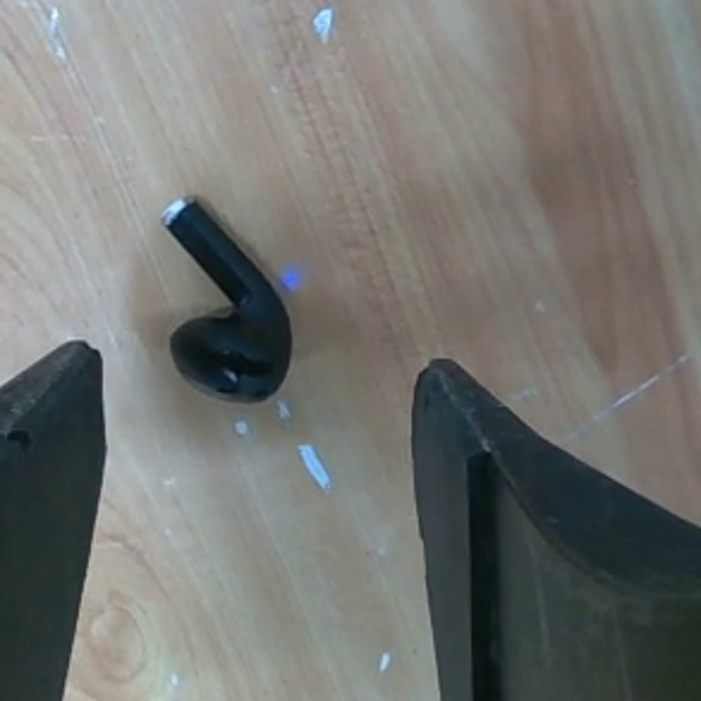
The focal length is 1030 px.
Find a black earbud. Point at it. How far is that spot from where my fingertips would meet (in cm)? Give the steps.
Where the fingertips would meet: at (254, 369), depth ≈ 14.9 cm
Black earbud: at (233, 345), depth ≈ 15.6 cm
Ahead = object depth - fingertip depth = 15.6 - 14.9 = 0.7 cm
Right of the fingertips ≈ -0.4 cm
Down from the fingertips ≈ -0.3 cm
Distance = √(ahead² + right² + down²) = √(0.7² + (-0.4)² + (-0.3)²) = 0.9 cm
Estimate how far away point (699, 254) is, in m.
0.150
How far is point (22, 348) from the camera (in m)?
0.168
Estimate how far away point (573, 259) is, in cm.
15.3
